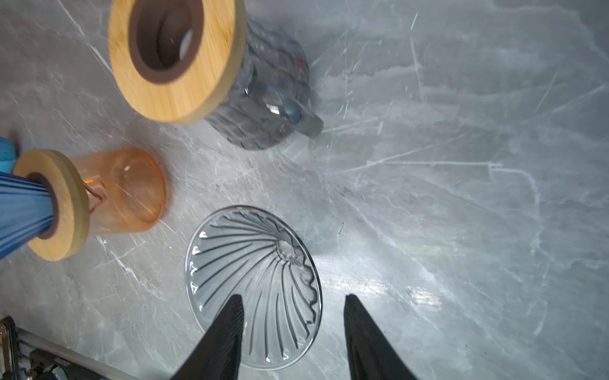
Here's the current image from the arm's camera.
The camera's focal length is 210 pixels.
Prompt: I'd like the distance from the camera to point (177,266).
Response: 28.5 cm

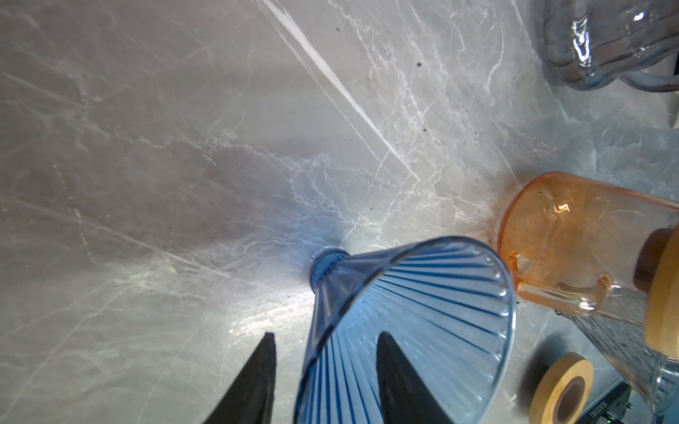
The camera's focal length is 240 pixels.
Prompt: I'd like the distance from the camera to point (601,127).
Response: 26.0 cm

